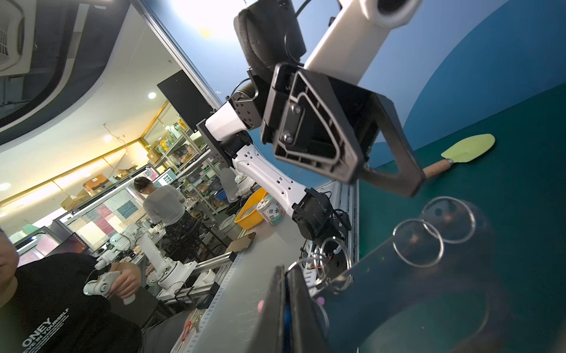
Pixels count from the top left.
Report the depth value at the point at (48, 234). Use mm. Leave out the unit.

2304

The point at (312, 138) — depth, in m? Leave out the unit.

0.139

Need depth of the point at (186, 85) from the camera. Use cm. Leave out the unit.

86.5

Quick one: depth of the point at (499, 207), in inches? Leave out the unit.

12.9

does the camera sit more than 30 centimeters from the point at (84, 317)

yes

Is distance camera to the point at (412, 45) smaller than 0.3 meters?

no

